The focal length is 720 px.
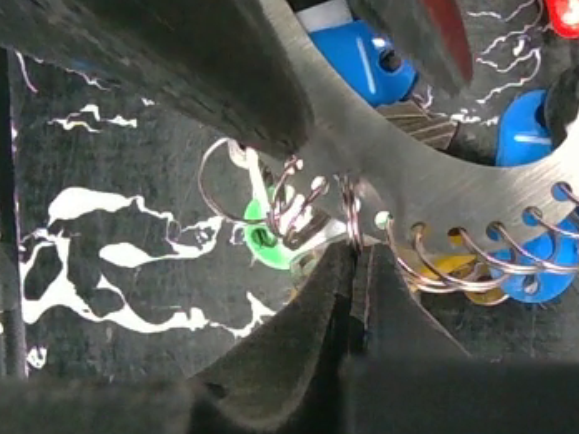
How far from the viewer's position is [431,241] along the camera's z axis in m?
0.155

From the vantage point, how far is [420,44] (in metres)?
0.112

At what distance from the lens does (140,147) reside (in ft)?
0.669

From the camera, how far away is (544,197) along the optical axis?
0.482 feet

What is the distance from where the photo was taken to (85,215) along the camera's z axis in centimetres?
21.3

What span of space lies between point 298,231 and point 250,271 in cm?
3.1

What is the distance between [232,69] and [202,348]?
100 mm

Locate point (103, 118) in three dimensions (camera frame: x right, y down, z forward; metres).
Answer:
(-0.050, -0.027, 0.207)

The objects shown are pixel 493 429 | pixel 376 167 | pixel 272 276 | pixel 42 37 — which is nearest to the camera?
pixel 493 429

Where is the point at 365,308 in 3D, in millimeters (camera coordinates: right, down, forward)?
(11, 13, 105)

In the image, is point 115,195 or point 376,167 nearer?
point 376,167

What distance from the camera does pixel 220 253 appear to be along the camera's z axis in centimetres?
19.8

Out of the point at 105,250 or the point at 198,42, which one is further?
the point at 105,250

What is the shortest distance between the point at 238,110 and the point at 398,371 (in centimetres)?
9.9

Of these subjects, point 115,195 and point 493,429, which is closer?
point 493,429

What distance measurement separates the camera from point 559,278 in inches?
6.16

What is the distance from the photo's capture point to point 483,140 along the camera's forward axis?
0.169m

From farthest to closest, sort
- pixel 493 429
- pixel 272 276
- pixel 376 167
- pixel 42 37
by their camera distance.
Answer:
pixel 272 276
pixel 376 167
pixel 42 37
pixel 493 429

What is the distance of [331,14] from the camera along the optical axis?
0.564 feet

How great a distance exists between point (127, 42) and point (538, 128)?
9.4 cm

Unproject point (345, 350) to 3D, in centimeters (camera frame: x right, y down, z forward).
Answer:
(0.7, 1.6, 9.0)

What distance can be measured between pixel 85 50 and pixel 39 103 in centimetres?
11.5

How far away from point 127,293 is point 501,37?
12.2cm
